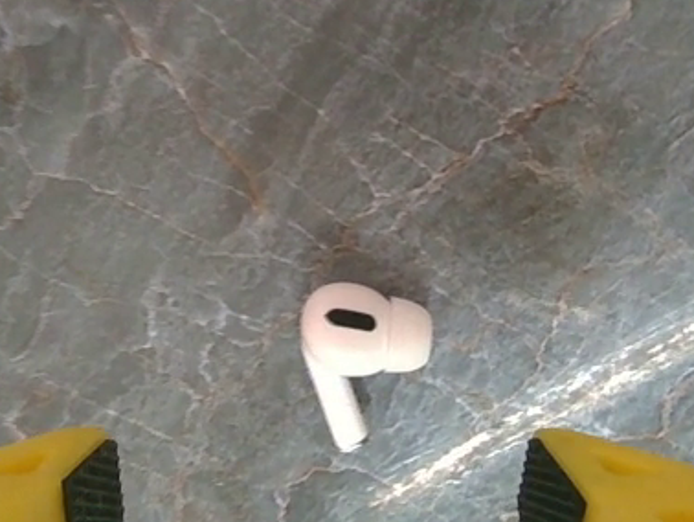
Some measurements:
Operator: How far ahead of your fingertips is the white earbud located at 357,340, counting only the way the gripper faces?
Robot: 2.5 cm
